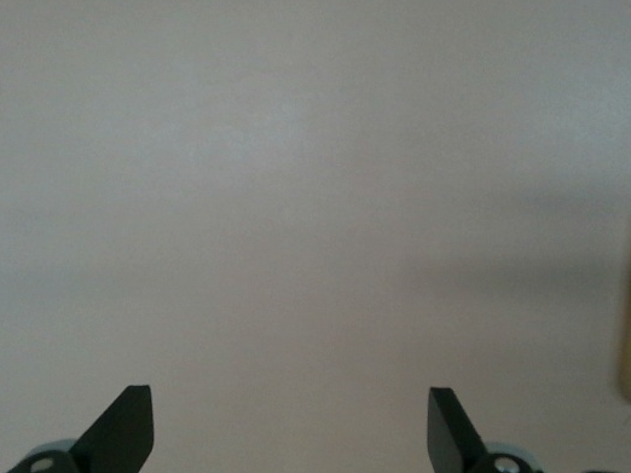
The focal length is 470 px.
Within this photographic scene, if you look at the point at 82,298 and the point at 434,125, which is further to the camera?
the point at 82,298

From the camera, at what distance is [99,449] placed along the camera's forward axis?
11.6cm

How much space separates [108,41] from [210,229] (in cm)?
27.2

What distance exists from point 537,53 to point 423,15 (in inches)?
5.29

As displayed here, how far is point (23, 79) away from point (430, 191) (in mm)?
554

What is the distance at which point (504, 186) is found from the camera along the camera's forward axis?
54.8cm

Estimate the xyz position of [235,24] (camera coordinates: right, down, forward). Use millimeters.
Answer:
(-98, -257, 570)

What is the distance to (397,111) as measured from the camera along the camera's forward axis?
554mm

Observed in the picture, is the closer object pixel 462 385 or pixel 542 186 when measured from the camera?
pixel 542 186

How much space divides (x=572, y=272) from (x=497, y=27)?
297 millimetres

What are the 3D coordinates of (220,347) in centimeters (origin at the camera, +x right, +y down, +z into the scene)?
(-13.0, 15.2, 64.0)

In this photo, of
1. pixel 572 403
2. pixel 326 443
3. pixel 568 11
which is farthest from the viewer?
pixel 326 443

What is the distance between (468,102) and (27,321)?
0.68 meters

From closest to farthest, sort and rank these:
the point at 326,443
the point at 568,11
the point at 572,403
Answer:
the point at 568,11
the point at 572,403
the point at 326,443

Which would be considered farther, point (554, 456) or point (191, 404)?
point (191, 404)

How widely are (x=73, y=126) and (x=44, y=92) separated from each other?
2.32 inches

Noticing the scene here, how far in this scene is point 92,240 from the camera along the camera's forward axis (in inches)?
25.46

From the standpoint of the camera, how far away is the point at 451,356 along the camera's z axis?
1.935 ft

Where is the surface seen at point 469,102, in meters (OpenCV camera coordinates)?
(0.178, -0.155, 0.539)

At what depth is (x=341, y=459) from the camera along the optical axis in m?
0.64

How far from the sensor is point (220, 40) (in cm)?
57.5

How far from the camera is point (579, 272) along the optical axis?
1.804ft

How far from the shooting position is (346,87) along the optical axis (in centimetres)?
55.9
